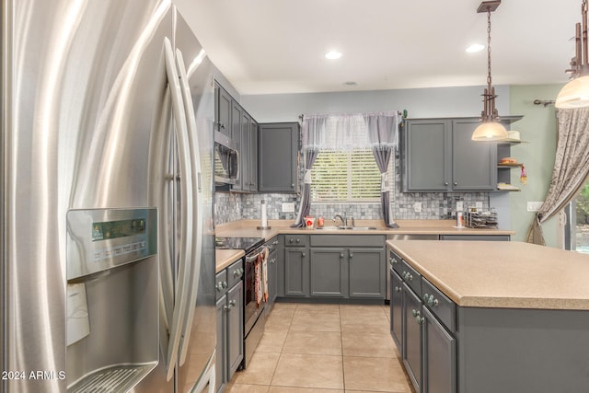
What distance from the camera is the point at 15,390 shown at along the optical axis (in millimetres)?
491

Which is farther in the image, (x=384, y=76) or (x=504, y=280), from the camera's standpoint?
(x=384, y=76)

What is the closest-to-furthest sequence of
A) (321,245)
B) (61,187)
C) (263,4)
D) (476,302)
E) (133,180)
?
(61,187), (133,180), (476,302), (263,4), (321,245)

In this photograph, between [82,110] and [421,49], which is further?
[421,49]

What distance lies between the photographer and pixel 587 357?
4.20 feet

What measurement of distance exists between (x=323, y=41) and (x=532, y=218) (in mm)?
3684

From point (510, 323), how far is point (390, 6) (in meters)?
2.44

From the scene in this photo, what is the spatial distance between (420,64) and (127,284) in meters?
3.98

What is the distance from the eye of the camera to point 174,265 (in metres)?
0.93

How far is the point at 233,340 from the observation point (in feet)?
7.48

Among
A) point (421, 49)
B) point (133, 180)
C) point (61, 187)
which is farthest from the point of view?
point (421, 49)

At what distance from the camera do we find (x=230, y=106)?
3.40 meters

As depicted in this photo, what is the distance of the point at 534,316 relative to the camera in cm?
131

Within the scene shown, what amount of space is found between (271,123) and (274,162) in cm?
52

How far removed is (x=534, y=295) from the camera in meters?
1.30

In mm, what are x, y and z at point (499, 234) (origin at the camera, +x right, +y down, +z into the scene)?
(2411, 444, 4012)

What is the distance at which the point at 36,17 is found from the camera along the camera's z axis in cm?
52

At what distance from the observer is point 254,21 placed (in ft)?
9.64

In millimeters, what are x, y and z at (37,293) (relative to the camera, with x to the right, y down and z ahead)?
(-394, 148, 522)

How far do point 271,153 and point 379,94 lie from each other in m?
1.74

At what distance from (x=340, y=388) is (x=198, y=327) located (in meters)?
1.64

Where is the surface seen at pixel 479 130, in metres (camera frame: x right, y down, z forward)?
(1.43, -0.52, 2.65)
